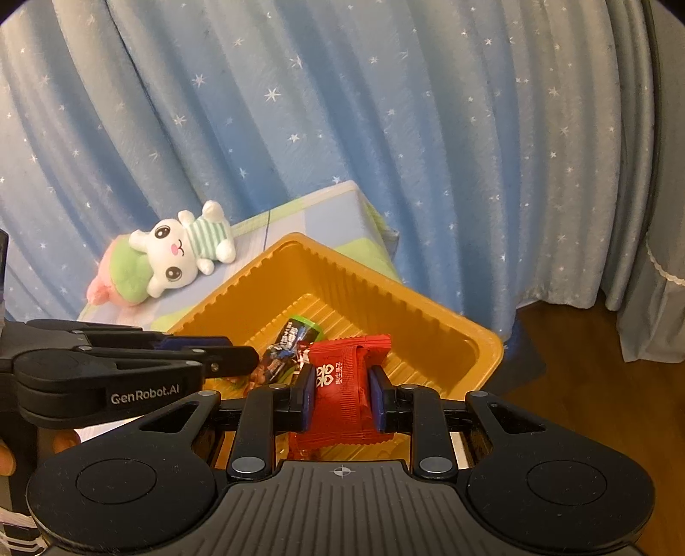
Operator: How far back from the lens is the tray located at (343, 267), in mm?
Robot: 285 millimetres
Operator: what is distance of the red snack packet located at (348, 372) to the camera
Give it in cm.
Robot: 13.4 centimetres
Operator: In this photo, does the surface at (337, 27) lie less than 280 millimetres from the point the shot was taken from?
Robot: no
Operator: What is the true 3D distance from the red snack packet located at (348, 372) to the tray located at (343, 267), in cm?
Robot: 16.2 centimetres
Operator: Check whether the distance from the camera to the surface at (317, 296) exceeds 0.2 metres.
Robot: yes
